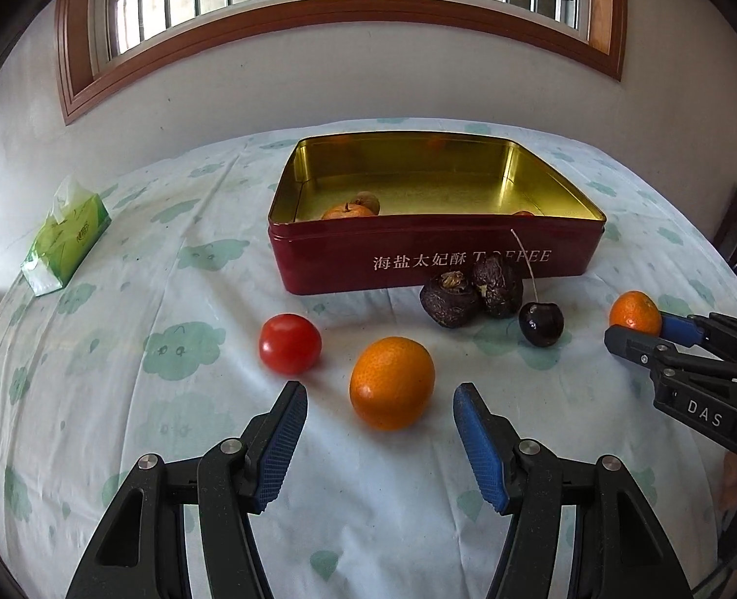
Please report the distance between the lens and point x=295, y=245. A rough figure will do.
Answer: 16 cm
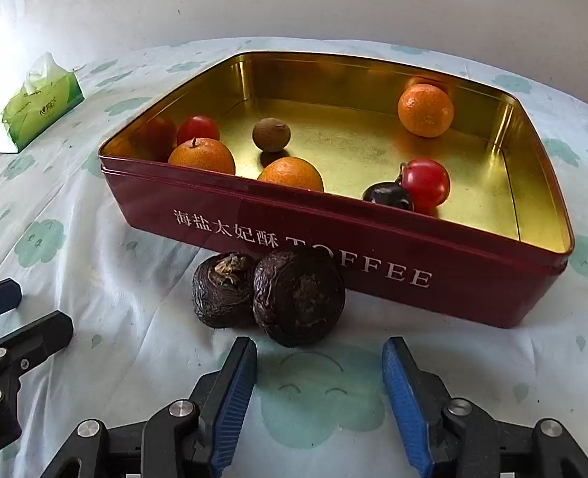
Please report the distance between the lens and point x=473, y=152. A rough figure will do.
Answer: 22 cm
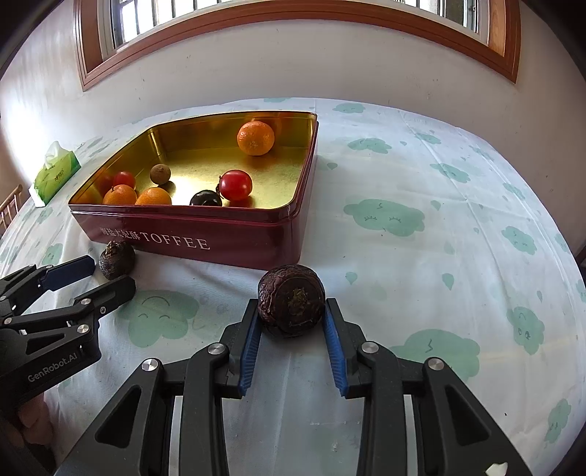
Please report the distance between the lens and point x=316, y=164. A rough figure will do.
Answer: 23 cm
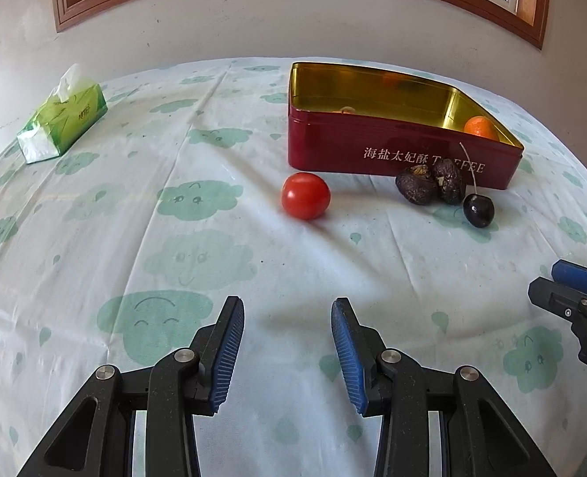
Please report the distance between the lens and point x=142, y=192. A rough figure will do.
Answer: 19 cm
